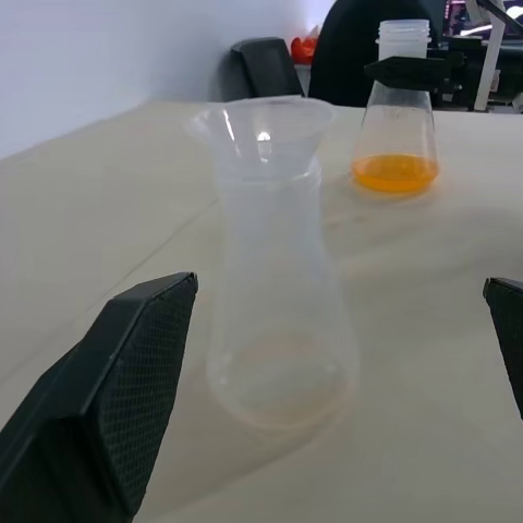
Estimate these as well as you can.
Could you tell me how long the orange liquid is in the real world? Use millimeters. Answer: 85 mm
